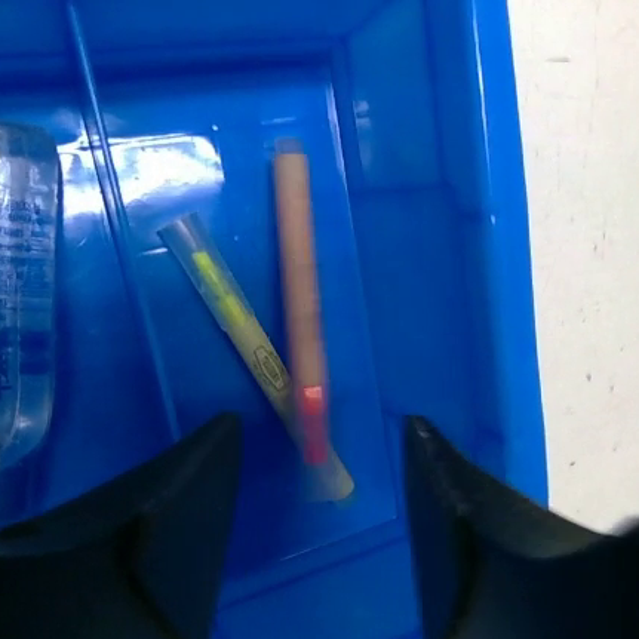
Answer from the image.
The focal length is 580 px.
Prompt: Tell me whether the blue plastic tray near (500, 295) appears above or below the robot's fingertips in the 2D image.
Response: above

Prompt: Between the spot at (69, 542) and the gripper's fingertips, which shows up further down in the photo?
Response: the spot at (69, 542)

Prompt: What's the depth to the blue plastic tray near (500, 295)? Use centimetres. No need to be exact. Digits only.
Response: 15

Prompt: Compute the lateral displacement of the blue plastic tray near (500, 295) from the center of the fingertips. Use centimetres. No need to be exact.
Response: right by 5

